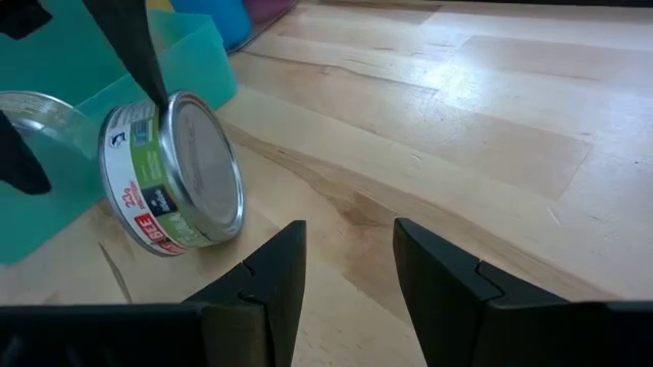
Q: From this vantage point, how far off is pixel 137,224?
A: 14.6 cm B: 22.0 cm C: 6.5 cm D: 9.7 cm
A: A
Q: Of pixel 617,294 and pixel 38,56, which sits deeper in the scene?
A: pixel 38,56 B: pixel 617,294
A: A
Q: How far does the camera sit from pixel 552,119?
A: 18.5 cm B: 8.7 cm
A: A
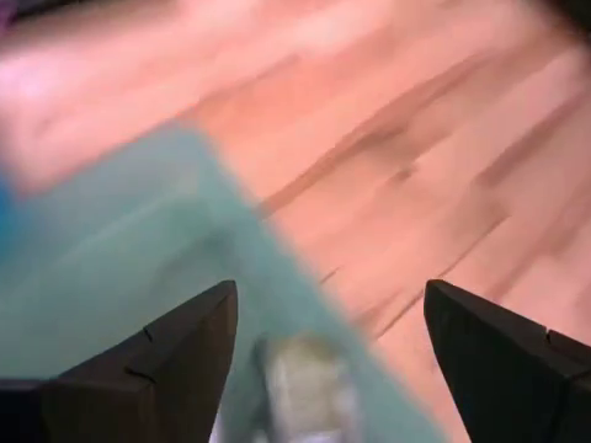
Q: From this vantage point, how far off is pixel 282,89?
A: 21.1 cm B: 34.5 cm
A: B
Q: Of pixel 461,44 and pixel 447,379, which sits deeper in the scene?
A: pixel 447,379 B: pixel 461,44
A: B
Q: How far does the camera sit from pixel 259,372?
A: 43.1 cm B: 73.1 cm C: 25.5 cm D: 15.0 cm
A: C
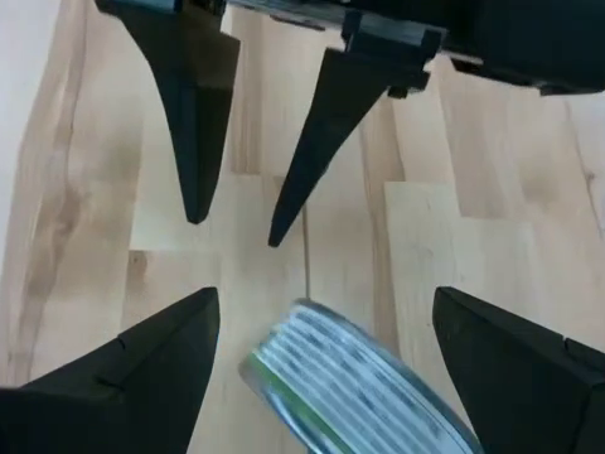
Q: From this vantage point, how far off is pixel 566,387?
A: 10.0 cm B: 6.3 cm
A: B
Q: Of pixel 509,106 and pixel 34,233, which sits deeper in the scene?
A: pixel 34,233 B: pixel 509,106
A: B
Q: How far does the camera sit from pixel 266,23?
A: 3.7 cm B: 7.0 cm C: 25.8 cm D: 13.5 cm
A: C
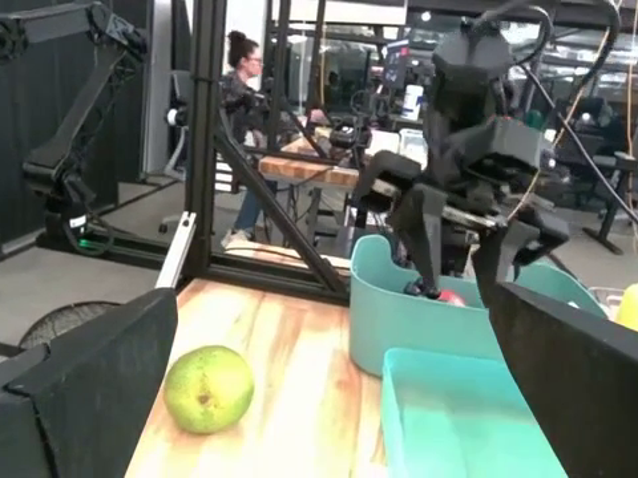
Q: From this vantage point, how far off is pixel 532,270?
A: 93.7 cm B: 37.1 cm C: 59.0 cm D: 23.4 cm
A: C
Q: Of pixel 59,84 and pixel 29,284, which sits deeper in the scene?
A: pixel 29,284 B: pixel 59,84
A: B
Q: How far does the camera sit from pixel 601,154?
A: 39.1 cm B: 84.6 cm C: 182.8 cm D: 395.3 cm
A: D
